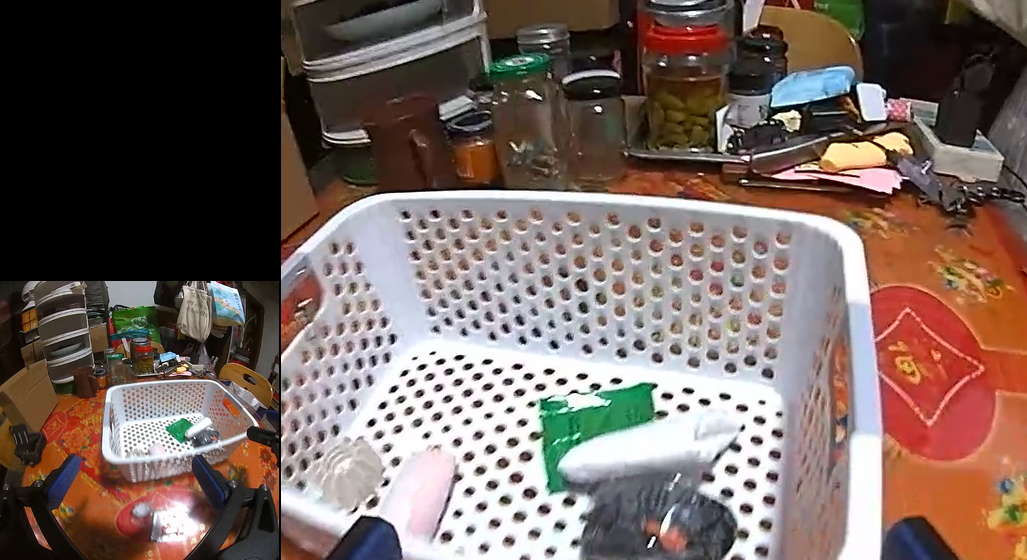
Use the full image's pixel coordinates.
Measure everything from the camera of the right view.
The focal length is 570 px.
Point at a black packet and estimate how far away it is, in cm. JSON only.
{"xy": [653, 530], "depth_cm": 24.6}
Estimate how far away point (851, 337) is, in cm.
21.1
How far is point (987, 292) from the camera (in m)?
0.425
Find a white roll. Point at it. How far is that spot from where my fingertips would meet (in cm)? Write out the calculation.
Where the fingertips would meet: pixel (645, 509), depth ≈ 12.9 cm
White roll: pixel (648, 446), depth ≈ 27.1 cm
Ahead = object depth − fingertip depth = 27.1 − 12.9 = 14.2 cm
Right of the fingertips ≈ 0.3 cm
Down from the fingertips ≈ 0.8 cm
Distance = √(ahead² + right² + down²) = √(14.2² + 0.3² + 0.8²) = 14.2 cm
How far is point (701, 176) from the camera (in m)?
0.580
